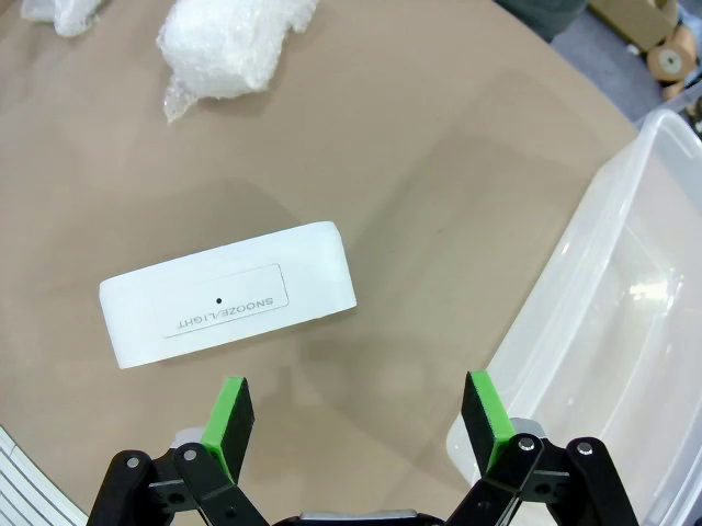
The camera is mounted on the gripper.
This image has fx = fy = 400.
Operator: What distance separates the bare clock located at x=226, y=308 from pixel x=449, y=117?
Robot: approximately 23.0 centimeters
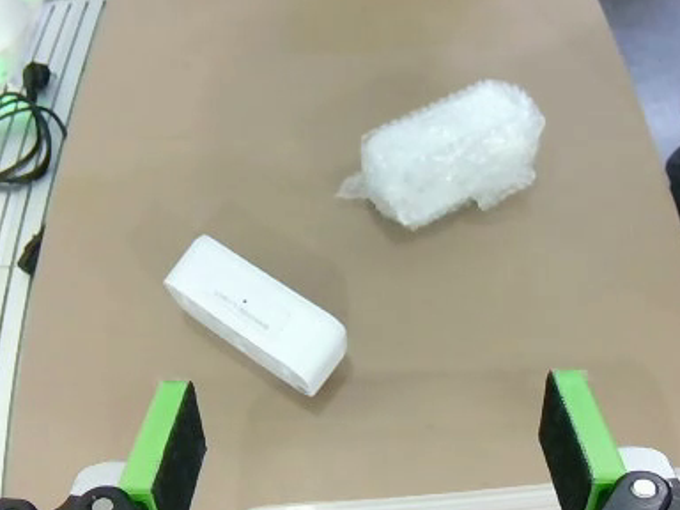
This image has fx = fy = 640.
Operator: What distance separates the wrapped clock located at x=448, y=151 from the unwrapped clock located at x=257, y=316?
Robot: approximately 19.5 centimeters
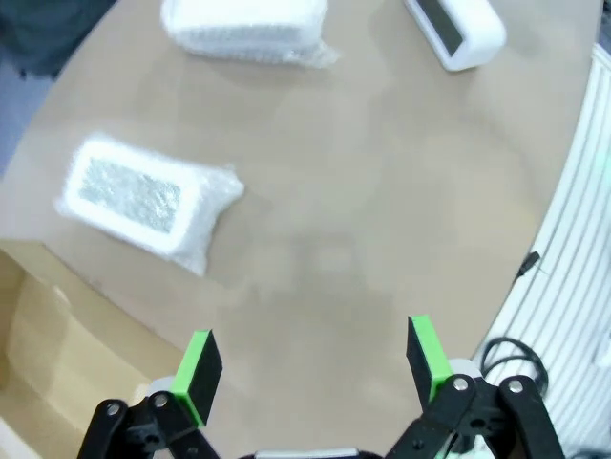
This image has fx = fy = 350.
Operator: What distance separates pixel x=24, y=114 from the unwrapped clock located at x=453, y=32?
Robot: approximately 208.0 centimeters
